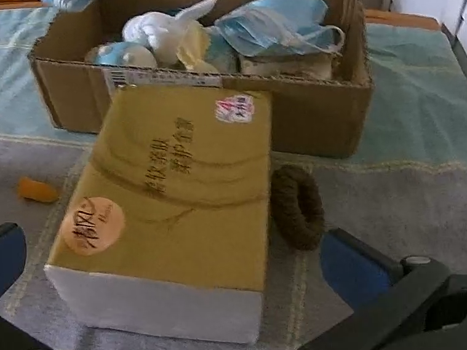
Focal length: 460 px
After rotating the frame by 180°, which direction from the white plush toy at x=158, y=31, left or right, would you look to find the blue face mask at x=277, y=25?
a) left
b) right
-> a) left
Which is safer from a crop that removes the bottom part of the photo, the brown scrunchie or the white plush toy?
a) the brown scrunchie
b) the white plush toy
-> b) the white plush toy
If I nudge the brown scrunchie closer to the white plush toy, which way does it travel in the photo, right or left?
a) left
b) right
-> a) left
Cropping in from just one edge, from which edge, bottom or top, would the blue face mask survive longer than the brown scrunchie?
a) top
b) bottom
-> b) bottom
